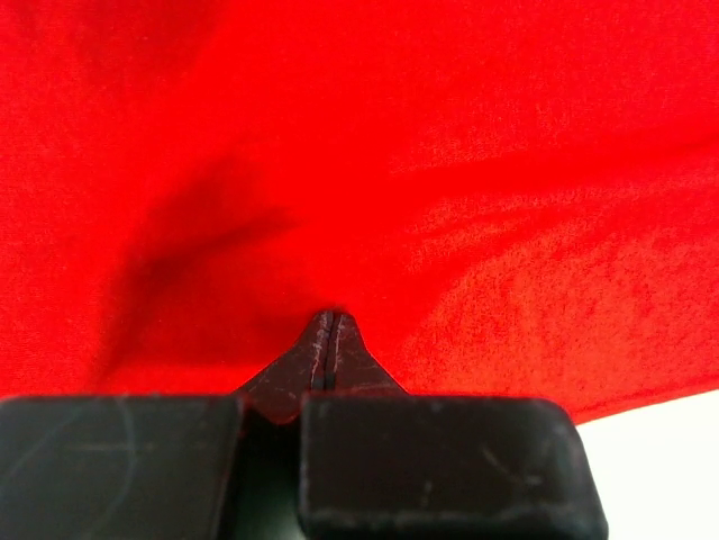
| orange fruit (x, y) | not in view |
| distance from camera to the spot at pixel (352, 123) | 12.0 centimeters |
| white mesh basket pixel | no white mesh basket visible |
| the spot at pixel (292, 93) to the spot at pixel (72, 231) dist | 7.3 centimeters |
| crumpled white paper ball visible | false |
